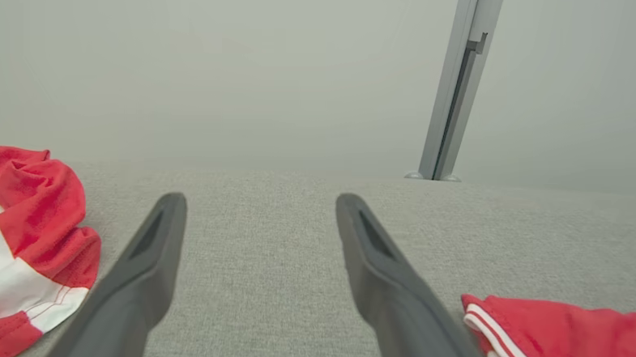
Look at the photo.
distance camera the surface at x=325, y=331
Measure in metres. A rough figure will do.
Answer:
0.25 m
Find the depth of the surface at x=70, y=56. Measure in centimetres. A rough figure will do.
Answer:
67 cm
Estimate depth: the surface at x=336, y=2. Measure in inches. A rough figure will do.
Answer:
26 in
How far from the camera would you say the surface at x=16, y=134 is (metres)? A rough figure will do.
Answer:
0.73 m
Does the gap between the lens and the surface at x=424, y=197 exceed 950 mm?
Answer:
no
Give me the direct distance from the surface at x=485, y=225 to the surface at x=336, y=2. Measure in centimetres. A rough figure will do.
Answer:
44 cm
